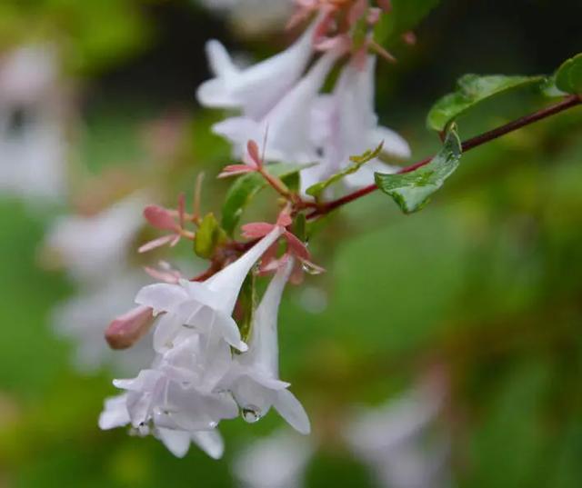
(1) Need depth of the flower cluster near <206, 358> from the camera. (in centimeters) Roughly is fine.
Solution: 17 centimeters.
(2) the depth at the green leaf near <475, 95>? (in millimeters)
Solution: 190 millimeters.
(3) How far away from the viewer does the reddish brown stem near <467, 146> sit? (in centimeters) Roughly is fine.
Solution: 18 centimeters.
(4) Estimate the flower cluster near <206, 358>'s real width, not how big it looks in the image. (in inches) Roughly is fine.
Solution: 1 inch.
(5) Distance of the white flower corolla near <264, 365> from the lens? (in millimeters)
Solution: 179 millimeters.
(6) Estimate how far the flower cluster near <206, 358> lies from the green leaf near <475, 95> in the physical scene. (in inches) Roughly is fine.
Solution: 2 inches.
